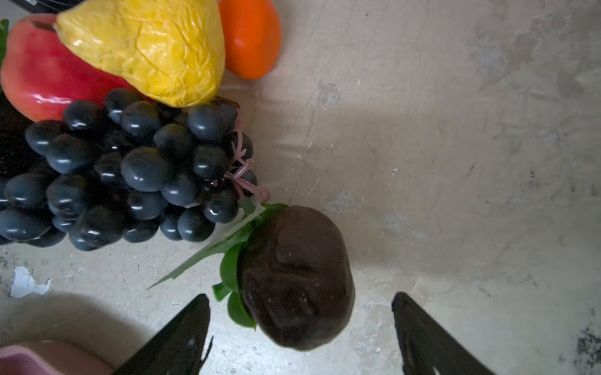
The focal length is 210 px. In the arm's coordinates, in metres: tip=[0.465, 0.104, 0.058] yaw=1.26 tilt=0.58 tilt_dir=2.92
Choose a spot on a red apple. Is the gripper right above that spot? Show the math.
Red apple: pixel (55, 81)
Where the gripper would land: (300, 307)
Error right in the image ≈ -0.127 m
Error up in the image ≈ 0.102 m
Image right, in the arm's axes = (cos(yaw), sin(yaw)) = (cos(1.26), sin(1.26)) = (0.306, 0.952)
Image up, in the arm's axes = (-sin(yaw), cos(yaw)) = (-0.952, 0.306)
Move = error right · image right + error up · image up = -0.127 · (0.306, 0.952) + 0.102 · (-0.952, 0.306) = (-0.136, -0.090) m
New position = tip + move = (0.465, 0.104) + (-0.136, -0.090) = (0.329, 0.014) m
Length of the move = √((-0.136)² + (-0.090)²) = 0.163 m
Lined up (within 0.02 m)? 0.163 ≥ 0.02, so no
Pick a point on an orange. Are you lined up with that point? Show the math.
Orange: pixel (251, 24)
Where the gripper would land: (300, 307)
Error right in the image ≈ -0.028 m
Error up in the image ≈ 0.135 m
Image right, in the arm's axes = (cos(yaw), sin(yaw)) = (cos(1.26), sin(1.26)) = (0.306, 0.952)
Image up, in the arm's axes = (-sin(yaw), cos(yaw)) = (-0.952, 0.306)
Move = error right · image right + error up · image up = -0.028 · (0.306, 0.952) + 0.135 · (-0.952, 0.306) = (-0.137, 0.015) m
New position = tip + move = (0.465, 0.104) + (-0.137, 0.015) = (0.328, 0.119) m
Length of the move = √((-0.137)² + 0.015²) = 0.138 m
Lined up (within 0.02 m)? 0.138 ≥ 0.02, so no
